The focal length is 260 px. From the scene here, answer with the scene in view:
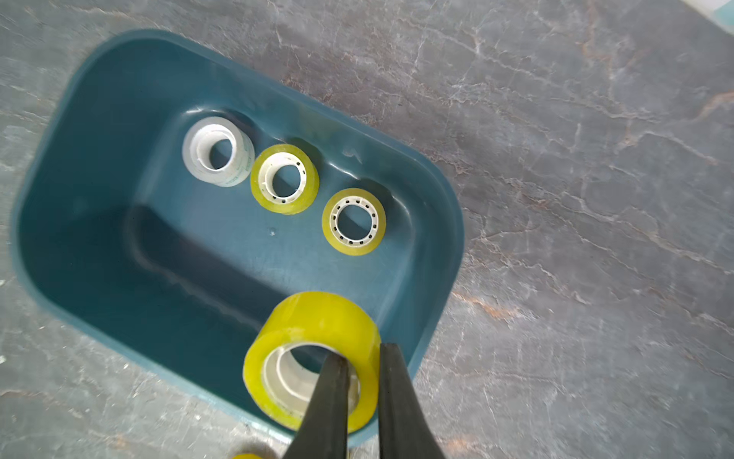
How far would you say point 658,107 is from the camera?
0.665 ft

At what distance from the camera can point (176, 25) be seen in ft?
0.718

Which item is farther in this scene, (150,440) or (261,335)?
(150,440)

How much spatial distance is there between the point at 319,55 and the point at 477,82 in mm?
131

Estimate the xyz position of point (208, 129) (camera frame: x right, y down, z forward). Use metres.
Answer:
(-0.116, -0.067, 0.196)

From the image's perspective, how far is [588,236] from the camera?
202mm

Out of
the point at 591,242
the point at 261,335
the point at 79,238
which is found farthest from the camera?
the point at 591,242

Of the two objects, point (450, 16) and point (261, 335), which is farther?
point (450, 16)

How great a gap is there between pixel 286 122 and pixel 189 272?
0.448 ft

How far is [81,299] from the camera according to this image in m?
0.159

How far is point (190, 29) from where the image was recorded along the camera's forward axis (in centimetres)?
21.8

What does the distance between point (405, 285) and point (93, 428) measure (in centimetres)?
27.5

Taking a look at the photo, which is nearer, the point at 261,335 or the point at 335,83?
the point at 261,335

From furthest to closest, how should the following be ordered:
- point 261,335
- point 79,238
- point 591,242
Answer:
point 591,242
point 79,238
point 261,335

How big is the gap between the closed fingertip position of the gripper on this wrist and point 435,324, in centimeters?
6.2

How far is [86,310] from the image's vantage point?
15.5 cm

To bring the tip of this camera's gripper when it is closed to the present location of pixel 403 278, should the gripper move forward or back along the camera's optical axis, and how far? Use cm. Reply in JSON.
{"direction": "forward", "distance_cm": 10.5}

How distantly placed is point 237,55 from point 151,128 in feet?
0.289

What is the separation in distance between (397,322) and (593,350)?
155 mm

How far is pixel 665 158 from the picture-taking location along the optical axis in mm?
201

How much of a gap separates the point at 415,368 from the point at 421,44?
22.3 cm

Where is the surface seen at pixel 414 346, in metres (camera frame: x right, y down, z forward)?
(0.031, 0.066, 0.147)

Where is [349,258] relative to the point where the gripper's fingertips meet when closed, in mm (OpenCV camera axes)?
(-10, -25, 109)

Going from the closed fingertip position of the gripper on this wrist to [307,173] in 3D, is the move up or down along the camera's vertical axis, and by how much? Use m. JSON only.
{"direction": "up", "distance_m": 0.085}

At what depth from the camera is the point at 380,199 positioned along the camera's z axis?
0.665ft

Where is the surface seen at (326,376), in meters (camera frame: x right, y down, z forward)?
(-0.010, 0.042, 0.076)

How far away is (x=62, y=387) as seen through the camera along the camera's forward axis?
0.210m
